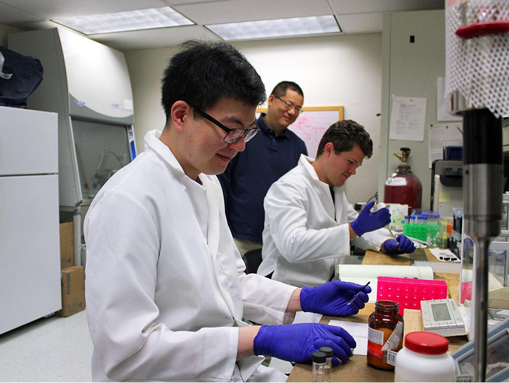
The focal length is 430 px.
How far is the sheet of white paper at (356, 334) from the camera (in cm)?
116.0
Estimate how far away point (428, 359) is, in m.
0.654
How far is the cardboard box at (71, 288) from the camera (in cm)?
335.5
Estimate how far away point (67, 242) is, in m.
3.498
